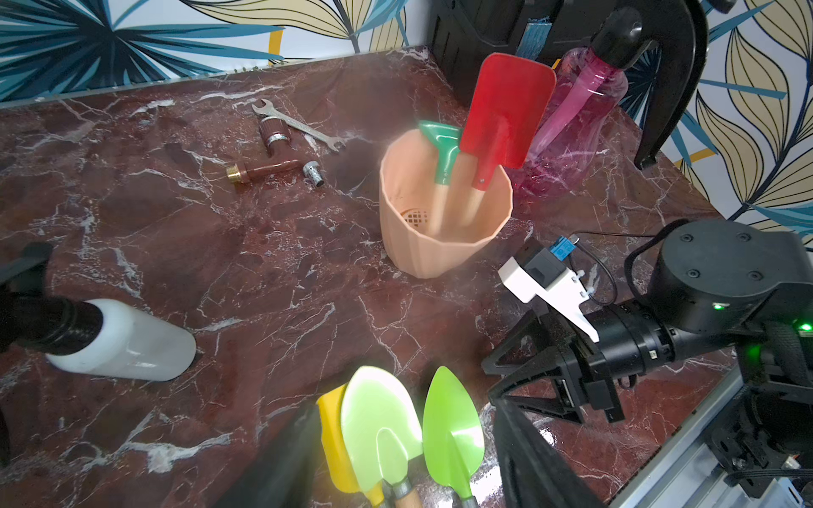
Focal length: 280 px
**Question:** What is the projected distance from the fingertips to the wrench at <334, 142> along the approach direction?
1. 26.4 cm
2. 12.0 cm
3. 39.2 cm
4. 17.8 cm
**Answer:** 3

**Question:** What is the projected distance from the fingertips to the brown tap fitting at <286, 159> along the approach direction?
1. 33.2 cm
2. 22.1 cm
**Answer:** 1

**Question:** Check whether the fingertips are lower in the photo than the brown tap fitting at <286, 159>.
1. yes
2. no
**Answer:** 1

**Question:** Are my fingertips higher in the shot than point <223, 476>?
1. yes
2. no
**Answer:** 1

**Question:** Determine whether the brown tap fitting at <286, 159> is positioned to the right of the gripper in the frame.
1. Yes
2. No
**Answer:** 2

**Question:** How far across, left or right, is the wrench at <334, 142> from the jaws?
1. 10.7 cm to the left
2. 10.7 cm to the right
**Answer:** 1

